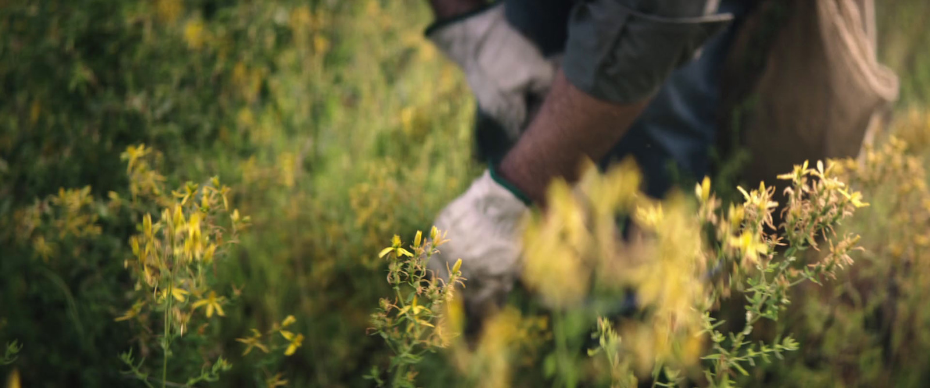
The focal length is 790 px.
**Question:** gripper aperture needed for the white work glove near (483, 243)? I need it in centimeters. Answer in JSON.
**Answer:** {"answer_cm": 10.0}

